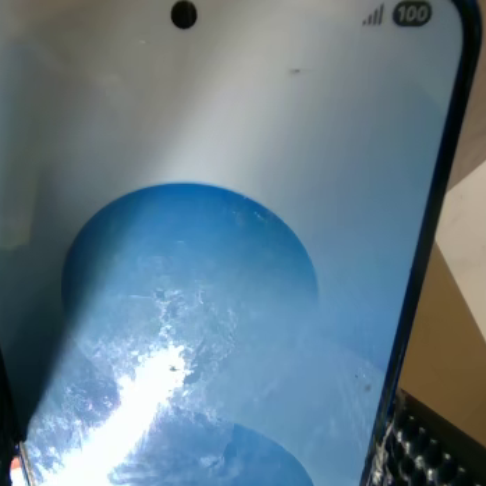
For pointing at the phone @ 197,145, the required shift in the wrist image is up.
